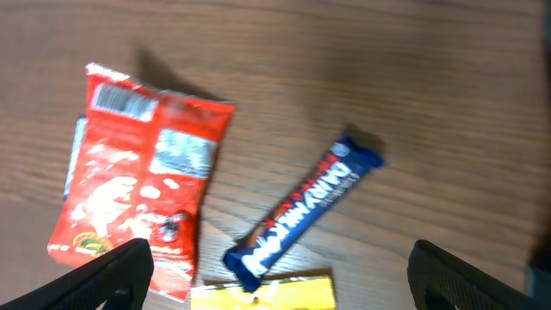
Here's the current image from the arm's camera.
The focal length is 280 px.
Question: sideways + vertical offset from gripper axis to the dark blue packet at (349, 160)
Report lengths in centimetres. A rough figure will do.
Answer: 5 cm to the right, 2 cm down

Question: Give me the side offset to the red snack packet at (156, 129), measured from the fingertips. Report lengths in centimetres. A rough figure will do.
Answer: 9 cm to the left

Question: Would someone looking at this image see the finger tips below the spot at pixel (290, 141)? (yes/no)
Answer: yes

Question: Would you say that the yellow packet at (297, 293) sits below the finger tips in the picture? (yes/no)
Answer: yes

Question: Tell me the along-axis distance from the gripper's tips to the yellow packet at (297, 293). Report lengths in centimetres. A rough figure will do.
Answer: approximately 8 cm

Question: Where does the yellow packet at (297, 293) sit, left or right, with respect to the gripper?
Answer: right

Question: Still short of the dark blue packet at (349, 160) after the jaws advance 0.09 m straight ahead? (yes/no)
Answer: yes

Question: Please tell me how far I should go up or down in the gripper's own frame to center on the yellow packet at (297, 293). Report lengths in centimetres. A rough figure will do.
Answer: 12 cm down

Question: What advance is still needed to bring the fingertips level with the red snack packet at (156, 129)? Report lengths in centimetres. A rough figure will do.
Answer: approximately 13 cm

